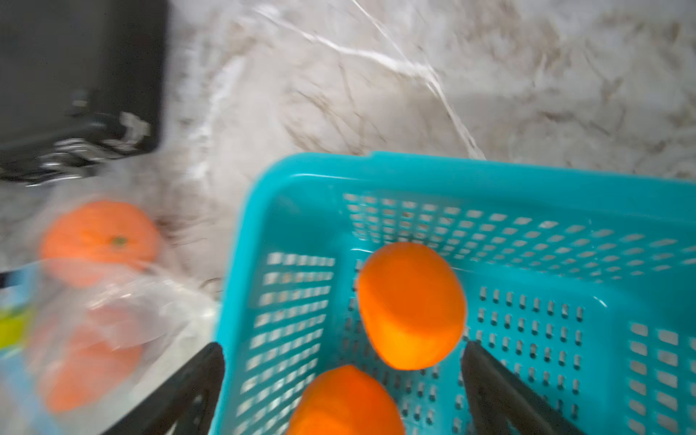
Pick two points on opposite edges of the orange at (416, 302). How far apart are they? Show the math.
Physical size ≈ 6.3 cm
Edges: (362, 318), (462, 290)
Size in the image = √((462 − 362)² + (318 − 290)²) = 104 px
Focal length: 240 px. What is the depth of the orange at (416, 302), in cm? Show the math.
Distance from the camera = focal length × physical size / size in the image = 240 × 6.3 / 104 = 14.5 cm
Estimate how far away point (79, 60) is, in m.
0.248
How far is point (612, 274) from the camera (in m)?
0.148
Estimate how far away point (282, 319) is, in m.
0.152
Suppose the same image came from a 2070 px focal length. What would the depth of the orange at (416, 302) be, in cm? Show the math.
Distance from the camera = focal length × physical size / size in the image = 2070 × 6.3 / 104 = 125.4 cm
